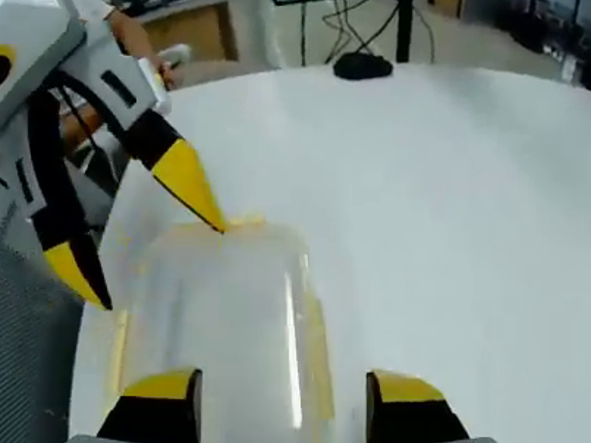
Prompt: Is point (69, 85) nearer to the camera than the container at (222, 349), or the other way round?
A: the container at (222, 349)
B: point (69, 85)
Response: B

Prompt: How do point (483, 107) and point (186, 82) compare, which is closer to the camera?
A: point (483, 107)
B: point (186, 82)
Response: A

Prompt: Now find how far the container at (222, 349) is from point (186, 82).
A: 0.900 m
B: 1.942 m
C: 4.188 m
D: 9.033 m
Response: A

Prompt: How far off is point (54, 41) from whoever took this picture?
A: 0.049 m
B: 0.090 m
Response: B

